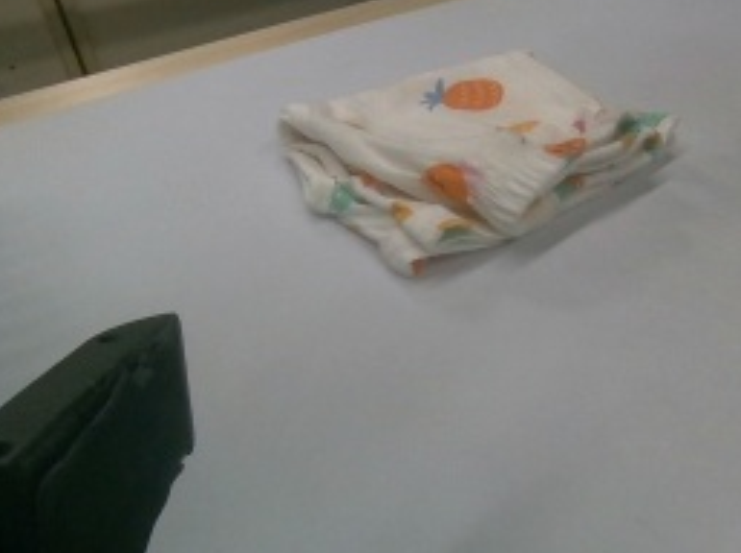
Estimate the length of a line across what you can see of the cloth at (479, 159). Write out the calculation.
Real span ≈ 16.6 cm
Edges: (306, 201), (665, 115)
Apparent span = √((665 - 306)² + (201 - 115)²) = 369 px
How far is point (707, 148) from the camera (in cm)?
30.3
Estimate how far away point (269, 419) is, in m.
0.191
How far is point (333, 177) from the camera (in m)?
0.281
